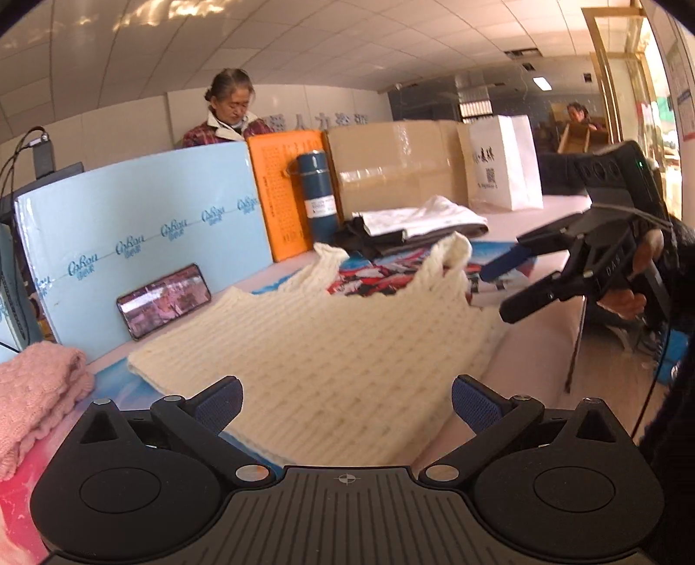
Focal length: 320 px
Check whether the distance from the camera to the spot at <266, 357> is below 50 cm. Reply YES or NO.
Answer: YES
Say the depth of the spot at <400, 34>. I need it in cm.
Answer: 293.8 cm
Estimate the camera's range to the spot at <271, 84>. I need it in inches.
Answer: 162.4 in
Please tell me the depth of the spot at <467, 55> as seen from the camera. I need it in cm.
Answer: 370.8 cm
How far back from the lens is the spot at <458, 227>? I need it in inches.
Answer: 22.7 in
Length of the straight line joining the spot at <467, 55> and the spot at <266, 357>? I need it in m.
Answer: 5.469 m
